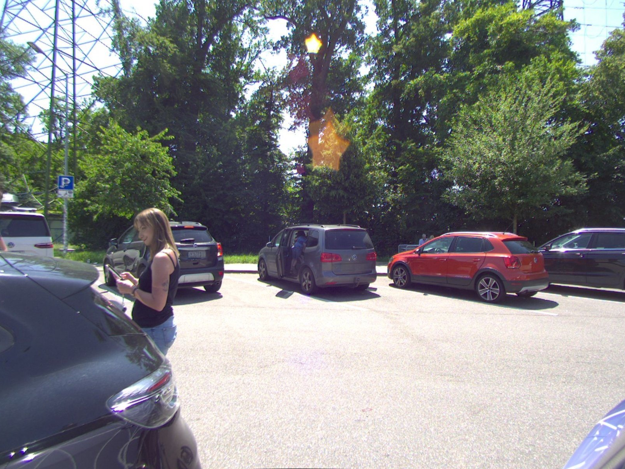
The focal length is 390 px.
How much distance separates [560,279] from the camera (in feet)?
32.8

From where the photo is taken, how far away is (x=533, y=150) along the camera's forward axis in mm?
17529

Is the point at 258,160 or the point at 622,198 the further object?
the point at 258,160

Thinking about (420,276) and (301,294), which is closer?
(301,294)

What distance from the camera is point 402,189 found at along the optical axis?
27398 millimetres

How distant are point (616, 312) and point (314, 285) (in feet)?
19.0

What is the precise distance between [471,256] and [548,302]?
1.73m

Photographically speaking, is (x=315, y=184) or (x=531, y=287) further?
(x=315, y=184)

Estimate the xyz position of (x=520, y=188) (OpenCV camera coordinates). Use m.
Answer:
(9.65, -2.05, 18.32)

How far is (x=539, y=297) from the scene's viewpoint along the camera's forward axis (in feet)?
29.4

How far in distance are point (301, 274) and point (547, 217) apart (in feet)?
56.7

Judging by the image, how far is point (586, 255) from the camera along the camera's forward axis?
31.2ft

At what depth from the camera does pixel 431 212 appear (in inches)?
960

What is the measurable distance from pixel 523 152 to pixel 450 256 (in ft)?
31.6

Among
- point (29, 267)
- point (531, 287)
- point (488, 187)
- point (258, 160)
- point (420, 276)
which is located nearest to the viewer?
point (29, 267)

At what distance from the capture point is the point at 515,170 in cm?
1703

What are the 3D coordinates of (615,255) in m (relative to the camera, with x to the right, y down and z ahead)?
(6.87, 0.46, 9.03)

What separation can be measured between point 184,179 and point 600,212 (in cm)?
2605

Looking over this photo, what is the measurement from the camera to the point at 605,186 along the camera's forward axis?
2008 centimetres

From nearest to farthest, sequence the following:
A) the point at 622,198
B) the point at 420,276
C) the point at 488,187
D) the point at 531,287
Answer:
the point at 531,287, the point at 420,276, the point at 488,187, the point at 622,198

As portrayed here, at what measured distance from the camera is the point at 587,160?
68.7 feet

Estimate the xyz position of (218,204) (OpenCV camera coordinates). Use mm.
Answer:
(-6469, -1984, 26551)

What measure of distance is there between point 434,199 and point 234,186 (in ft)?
43.4
